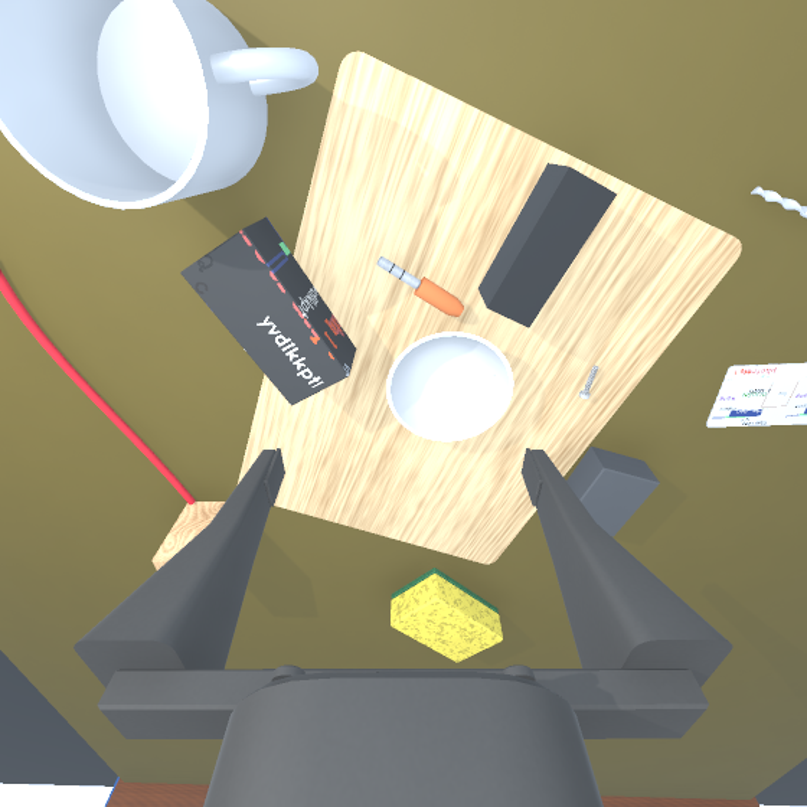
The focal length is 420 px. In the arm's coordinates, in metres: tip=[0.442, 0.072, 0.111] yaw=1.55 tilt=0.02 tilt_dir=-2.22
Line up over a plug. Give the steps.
Plug: pixel (425, 290)
Where the gripper would land: (407, 287)
Error right in the image ≈ 0.011 m
Error up in the image ≈ 0.002 m
Image right, in the arm's axes = (cos(yaw), sin(yaw)) = (cos(1.55), sin(1.55)) = (0.021, 1.000)
Image up, in the arm's axes = (-sin(yaw), cos(yaw)) = (-1.000, 0.021)
Move = error right × image right + error up × image up = 0.011 × (0.021, 1.000) + 0.002 × (-1.000, 0.021) = (-0.002, 0.011) m
New position = tip + move = (0.442, 0.072) + (-0.002, 0.011) = (0.440, 0.083) m
Distance to move = √((-0.002)² + 0.011²) = 0.011 m
Lined up to begin with (within 0.02 m)? 0.011 < 0.02, so yes
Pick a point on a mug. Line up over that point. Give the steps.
Mug: pixel (137, 95)
Where the gripper would land: (407, 287)
Error right in the image ≈ -0.142 m
Error up in the image ≈ 0.102 m
Image right, in the arm's axes = (cos(yaw), sin(yaw)) = (cos(1.55), sin(1.55)) = (0.021, 1.000)
Image up, in the arm's axes = (-sin(yaw), cos(yaw)) = (-1.000, 0.021)
Move = error right × image right + error up × image up = -0.142 × (0.021, 1.000) + 0.102 × (-1.000, 0.021) = (-0.105, -0.140) m
New position = tip + move = (0.442, 0.072) + (-0.105, -0.140) = (0.337, -0.068) m
Distance to move = √((-0.105)² + (-0.140)²) = 0.175 m
Lined up to begin with (within 0.02 m)? 0.175 ≥ 0.02, so no
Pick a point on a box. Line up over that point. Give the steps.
Box: pixel (274, 311)
Where the gripper would land: (407, 287)
Error right in the image ≈ -0.076 m
Error up in the image ≈ -0.002 m
Image right, in the arm's axes = (cos(yaw), sin(yaw)) = (cos(1.55), sin(1.55)) = (0.021, 1.000)
Image up, in the arm's axes = (-sin(yaw), cos(yaw)) = (-1.000, 0.021)
Move = error right × image right + error up × image up = -0.076 × (0.021, 1.000) + (-0.002) × (-1.000, 0.021) = (0.000, -0.076) m
New position = tip + move = (0.442, 0.072) + (0.000, -0.076) = (0.442, -0.004) m
Distance to move = √(0.000² + (-0.076)²) = 0.076 m
Lined up to begin with (within 0.02 m)? 0.076 ≥ 0.02, so no
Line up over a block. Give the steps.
Block: pixel (544, 242)
Where the gripper would land: (407, 287)
Error right in the image ≈ 0.072 m
Error up in the image ≈ 0.036 m
Image right, in the arm's axes = (cos(yaw), sin(yaw)) = (cos(1.55), sin(1.55)) = (0.021, 1.000)
Image up, in the arm's axes = (-sin(yaw), cos(yaw)) = (-1.000, 0.021)
Move = error right × image right + error up × image up = 0.072 × (0.021, 1.000) + 0.036 × (-1.000, 0.021) = (-0.034, 0.073) m
New position = tip + move = (0.442, 0.072) + (-0.034, 0.073) = (0.408, 0.145) m
Distance to move = √((-0.034)² + 0.073²) = 0.081 m
Lined up to begin with (within 0.02 m)? 0.081 ≥ 0.02, so no
